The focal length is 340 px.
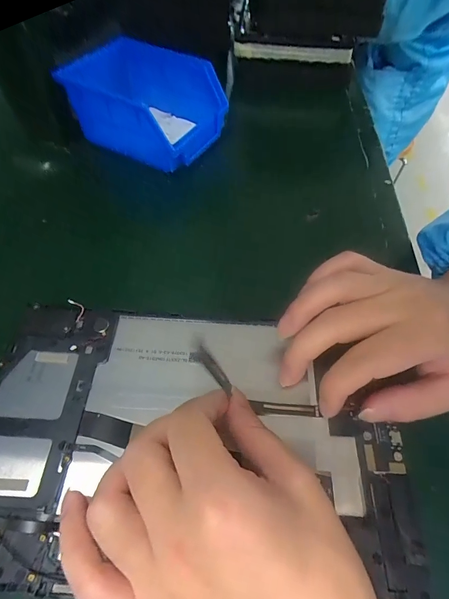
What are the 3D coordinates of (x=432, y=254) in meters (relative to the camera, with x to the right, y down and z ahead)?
(0.162, -0.035, 0.263)

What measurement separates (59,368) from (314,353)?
0.512 feet

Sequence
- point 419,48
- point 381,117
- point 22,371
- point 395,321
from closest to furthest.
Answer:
point 395,321
point 22,371
point 419,48
point 381,117

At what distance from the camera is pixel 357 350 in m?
0.18

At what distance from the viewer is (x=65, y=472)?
7.04 inches

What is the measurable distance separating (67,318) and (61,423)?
0.07m

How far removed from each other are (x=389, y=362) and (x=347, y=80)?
1.455ft

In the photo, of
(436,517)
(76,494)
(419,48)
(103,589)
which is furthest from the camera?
(419,48)

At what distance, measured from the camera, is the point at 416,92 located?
0.74 metres

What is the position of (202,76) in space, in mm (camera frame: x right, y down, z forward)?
(-23, -235, 354)

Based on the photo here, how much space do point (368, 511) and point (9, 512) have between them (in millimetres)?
182

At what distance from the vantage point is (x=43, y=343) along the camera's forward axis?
22.0cm

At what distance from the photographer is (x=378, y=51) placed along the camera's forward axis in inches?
25.18

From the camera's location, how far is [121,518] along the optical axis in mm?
136

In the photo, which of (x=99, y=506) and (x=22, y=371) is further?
(x=22, y=371)

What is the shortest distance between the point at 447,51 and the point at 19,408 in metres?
0.95

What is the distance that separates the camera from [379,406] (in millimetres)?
187

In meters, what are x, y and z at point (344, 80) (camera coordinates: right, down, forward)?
(0.163, -0.298, 0.458)

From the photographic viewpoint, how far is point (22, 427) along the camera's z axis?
190 mm

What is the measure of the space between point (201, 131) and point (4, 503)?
34.4 centimetres

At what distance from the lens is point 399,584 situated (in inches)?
6.23

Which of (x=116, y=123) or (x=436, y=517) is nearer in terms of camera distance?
(x=436, y=517)

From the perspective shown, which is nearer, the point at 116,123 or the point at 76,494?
the point at 76,494
